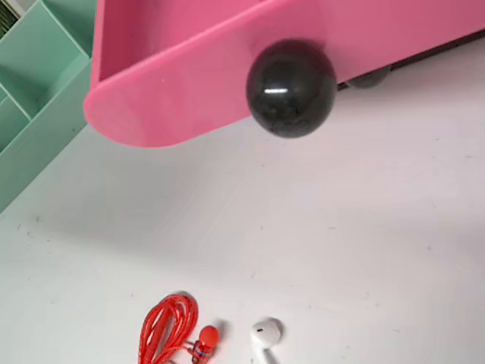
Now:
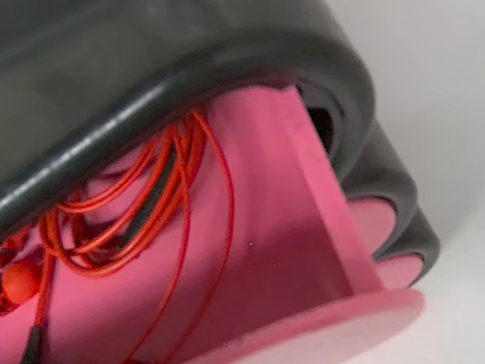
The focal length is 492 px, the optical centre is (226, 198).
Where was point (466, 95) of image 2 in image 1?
out of view
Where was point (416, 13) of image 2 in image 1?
out of view
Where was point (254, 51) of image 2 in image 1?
out of view
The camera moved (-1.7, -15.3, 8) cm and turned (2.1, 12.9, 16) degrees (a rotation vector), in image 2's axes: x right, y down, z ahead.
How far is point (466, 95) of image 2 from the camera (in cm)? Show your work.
Same point in image 1: out of view, so can't triangulate
Depth ≈ 24.9 cm
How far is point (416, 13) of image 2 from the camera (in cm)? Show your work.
Same point in image 1: out of view, so can't triangulate
Depth ≈ 27.8 cm
